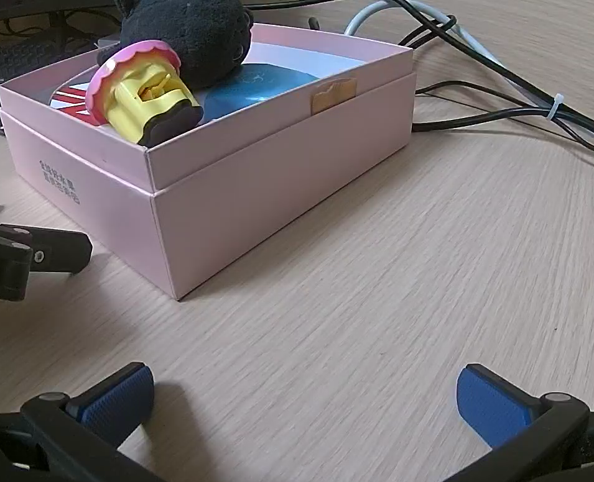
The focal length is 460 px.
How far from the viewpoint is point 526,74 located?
1.082 feet

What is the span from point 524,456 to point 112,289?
6.92 inches

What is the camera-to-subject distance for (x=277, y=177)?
0.205 m

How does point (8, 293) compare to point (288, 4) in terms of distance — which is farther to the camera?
point (288, 4)

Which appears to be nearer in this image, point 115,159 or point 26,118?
point 115,159

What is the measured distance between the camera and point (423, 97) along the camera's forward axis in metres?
0.393

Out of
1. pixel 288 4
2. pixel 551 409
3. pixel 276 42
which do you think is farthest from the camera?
pixel 288 4

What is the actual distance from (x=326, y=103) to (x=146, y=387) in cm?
15.1

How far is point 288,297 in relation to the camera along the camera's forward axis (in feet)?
0.625

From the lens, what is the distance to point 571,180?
27.9cm

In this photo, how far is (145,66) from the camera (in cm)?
20.8

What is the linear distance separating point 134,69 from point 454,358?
191 millimetres

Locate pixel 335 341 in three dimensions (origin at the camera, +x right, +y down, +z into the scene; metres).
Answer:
(0.014, 0.037, 0.171)

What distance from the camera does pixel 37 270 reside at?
0.176 m

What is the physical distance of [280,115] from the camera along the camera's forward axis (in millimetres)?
191

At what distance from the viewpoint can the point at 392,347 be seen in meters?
0.168

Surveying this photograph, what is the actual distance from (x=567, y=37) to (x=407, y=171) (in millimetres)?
184

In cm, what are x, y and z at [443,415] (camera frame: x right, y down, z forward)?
(4.9, 5.8, 14.3)

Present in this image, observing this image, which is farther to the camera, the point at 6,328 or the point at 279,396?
the point at 6,328

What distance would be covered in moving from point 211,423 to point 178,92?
15.3 centimetres

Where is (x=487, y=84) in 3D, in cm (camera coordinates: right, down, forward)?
(15.8, -13.2, 35.2)

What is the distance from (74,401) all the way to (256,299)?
0.106 meters

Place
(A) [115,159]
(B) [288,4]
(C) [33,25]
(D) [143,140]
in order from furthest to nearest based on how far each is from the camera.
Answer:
(C) [33,25]
(B) [288,4]
(D) [143,140]
(A) [115,159]
